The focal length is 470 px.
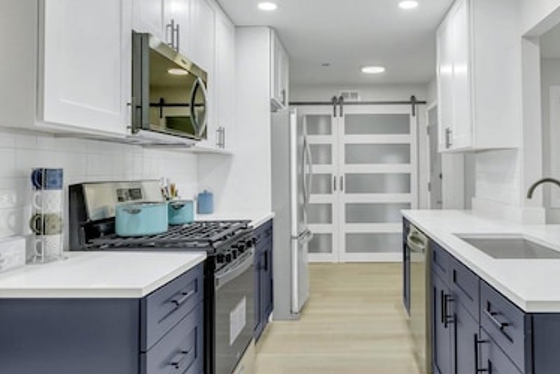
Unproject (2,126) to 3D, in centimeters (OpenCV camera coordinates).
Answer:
(-85, -19, 159)

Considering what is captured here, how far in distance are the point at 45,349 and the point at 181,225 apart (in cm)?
142

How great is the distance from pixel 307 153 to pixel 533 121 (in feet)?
6.94

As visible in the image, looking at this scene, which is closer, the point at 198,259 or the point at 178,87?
the point at 198,259

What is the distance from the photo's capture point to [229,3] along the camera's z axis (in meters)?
3.40

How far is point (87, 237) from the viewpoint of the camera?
7.59 ft

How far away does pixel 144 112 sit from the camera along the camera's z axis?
2.10 metres

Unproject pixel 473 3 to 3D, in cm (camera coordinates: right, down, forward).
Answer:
(126, -119, 283)

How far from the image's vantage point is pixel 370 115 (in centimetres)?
623

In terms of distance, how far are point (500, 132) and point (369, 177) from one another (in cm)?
344

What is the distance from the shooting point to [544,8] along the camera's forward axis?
2.41m

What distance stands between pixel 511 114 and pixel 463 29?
26.3 inches

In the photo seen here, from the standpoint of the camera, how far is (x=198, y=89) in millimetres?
2624

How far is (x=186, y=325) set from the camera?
189cm

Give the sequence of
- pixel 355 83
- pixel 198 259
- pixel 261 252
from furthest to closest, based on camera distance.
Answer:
pixel 355 83
pixel 261 252
pixel 198 259

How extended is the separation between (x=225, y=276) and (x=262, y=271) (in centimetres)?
134

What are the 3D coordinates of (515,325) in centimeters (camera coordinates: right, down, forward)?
(67, 39, 126)

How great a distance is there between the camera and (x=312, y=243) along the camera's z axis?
21.0ft

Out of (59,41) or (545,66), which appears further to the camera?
(545,66)

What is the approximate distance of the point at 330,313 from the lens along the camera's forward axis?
4020 mm

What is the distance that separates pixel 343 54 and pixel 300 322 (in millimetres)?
2658

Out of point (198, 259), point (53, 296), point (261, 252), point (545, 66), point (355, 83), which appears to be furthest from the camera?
point (355, 83)

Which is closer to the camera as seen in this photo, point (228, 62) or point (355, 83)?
point (228, 62)
